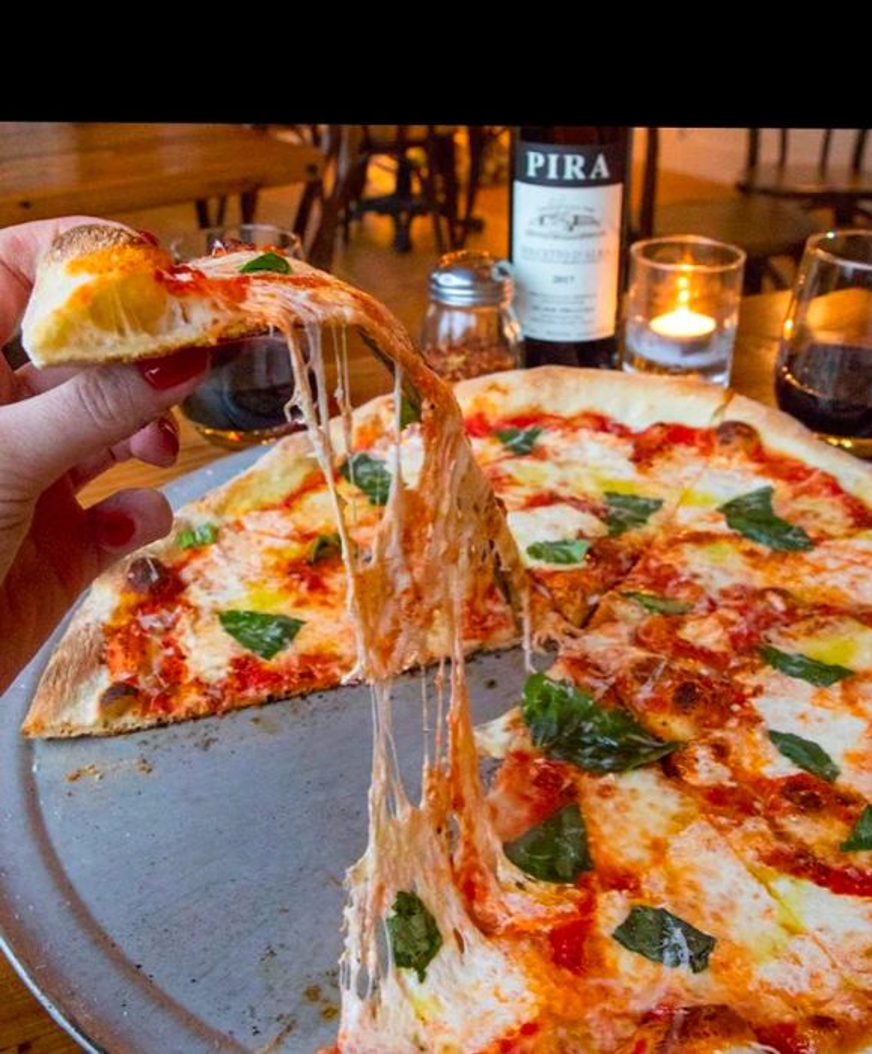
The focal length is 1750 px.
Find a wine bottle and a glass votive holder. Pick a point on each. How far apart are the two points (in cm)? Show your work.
Wine bottle: pixel (568, 241), depth ≈ 108.9 cm
Glass votive holder: pixel (682, 306), depth ≈ 109.8 cm
Difference in the image plane ≈ 8.2 cm
Depth difference = 109.8 - 108.9 = 0.9 cm
Distance = sqrt(difference in the image plane^2 + depth difference^2) = sqrt(8.2^2 + 0.9^2) = 8.2 cm
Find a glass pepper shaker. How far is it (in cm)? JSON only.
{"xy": [470, 316], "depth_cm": 110.3}
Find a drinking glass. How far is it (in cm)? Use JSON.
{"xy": [243, 360], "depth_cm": 101.5}
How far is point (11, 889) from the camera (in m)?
0.765
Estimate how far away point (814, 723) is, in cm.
84.3
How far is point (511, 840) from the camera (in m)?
0.786
